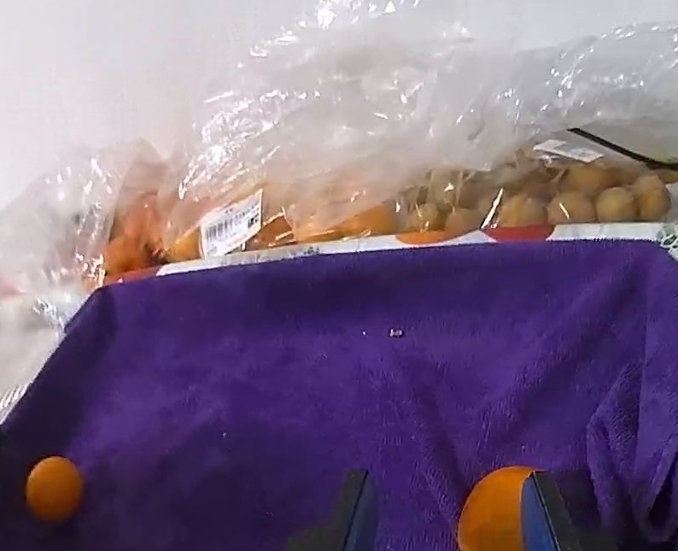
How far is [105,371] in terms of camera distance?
0.30 meters

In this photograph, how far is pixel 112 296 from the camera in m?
0.32

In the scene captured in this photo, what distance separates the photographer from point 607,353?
0.592 feet

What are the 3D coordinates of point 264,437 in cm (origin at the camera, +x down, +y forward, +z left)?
(6.8, 21.9, 3.4)

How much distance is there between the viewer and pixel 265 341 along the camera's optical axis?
0.892 ft

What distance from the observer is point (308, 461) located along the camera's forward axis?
0.657 feet

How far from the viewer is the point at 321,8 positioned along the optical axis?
1.037ft

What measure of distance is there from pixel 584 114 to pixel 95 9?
398mm

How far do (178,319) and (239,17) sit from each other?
225mm

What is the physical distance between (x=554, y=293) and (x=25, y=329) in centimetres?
44.1

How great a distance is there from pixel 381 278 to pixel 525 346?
7.7 cm

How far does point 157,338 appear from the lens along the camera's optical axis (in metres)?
0.30

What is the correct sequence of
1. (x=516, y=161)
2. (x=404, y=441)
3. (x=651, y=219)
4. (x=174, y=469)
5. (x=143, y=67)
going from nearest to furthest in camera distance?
1. (x=404, y=441)
2. (x=174, y=469)
3. (x=651, y=219)
4. (x=516, y=161)
5. (x=143, y=67)

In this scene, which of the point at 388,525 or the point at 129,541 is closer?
the point at 388,525

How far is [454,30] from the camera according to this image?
0.28 m

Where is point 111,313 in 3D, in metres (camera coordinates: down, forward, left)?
(0.020, 0.320, 0.149)

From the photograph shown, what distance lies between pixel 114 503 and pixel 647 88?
31.9 centimetres

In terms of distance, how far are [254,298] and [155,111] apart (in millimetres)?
243

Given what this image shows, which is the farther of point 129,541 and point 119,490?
point 119,490

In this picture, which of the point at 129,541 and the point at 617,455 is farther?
the point at 129,541

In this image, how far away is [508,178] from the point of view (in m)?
0.28

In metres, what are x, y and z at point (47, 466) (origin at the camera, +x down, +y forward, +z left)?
(0.083, 0.214, 0.144)

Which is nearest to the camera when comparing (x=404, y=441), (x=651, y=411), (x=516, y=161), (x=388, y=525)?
(x=651, y=411)
